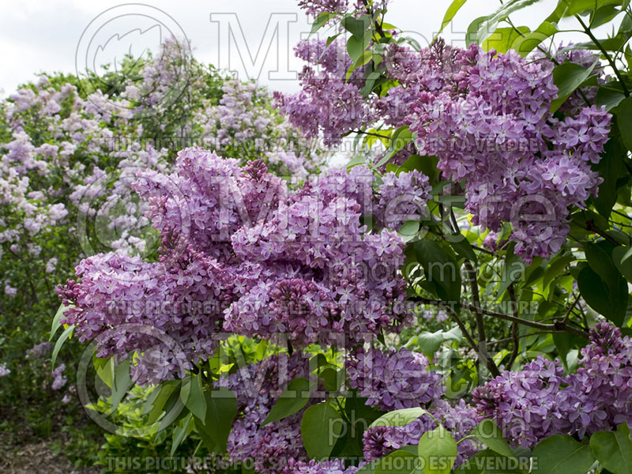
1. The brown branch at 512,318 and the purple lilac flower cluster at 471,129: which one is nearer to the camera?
The purple lilac flower cluster is closer.
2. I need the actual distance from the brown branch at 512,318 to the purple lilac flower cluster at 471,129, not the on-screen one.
Roughly 0.217 m.
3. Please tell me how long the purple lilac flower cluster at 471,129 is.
Best guess, 0.238 m.
